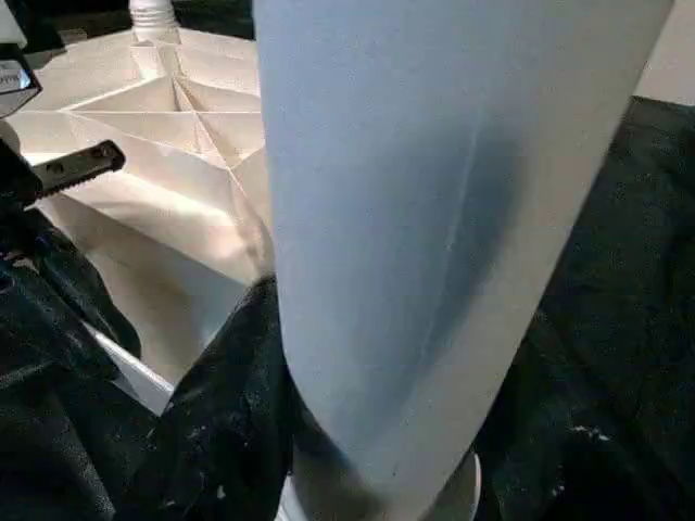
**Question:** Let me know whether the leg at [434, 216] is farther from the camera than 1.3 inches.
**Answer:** yes

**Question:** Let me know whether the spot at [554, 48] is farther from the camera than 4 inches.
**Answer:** no

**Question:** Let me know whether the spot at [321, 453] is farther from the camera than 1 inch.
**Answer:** yes

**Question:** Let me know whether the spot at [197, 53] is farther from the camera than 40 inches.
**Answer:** no

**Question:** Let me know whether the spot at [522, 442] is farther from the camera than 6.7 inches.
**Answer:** no

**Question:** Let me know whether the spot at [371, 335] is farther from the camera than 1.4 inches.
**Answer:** yes

